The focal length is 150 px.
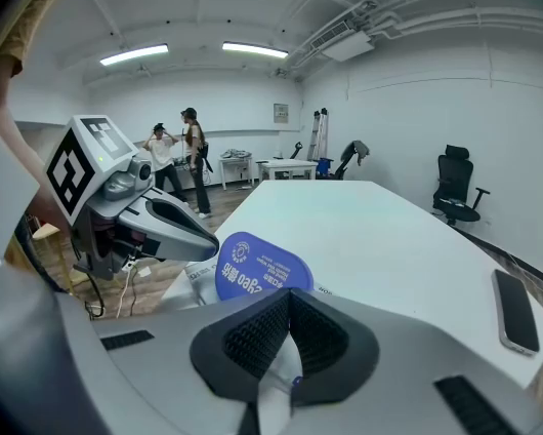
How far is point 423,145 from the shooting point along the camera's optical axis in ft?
4.853

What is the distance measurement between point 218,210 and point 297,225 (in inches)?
96.28

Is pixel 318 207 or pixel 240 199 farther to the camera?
pixel 240 199

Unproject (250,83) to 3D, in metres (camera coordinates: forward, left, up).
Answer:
(3.209, 0.643, 3.458)

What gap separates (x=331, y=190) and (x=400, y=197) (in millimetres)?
295

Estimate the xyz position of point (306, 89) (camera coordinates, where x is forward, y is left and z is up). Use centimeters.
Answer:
(352.1, -92.8, 368.0)

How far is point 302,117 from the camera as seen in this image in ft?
13.180

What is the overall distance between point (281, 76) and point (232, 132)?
6.903 feet

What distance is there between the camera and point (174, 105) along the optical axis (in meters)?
2.870

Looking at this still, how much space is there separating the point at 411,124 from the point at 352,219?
267.9 centimetres

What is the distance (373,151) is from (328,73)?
2367 mm

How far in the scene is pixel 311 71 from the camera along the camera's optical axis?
303.0 centimetres

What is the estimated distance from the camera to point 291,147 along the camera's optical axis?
4.311 meters

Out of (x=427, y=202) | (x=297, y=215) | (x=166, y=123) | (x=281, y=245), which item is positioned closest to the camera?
(x=281, y=245)

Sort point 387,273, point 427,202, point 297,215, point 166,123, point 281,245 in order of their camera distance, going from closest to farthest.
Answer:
point 387,273 → point 281,245 → point 297,215 → point 427,202 → point 166,123

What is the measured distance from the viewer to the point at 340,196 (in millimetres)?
524

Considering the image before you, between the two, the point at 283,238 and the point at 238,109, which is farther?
the point at 238,109

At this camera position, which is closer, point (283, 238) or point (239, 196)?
point (283, 238)

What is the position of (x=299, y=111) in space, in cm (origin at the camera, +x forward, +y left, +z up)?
(391.4, -77.3, 315.4)

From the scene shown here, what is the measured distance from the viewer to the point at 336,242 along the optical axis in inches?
10.93

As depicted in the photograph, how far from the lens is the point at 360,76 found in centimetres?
202.8

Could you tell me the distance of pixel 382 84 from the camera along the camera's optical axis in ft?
5.610

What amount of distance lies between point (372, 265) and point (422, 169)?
2.634 meters
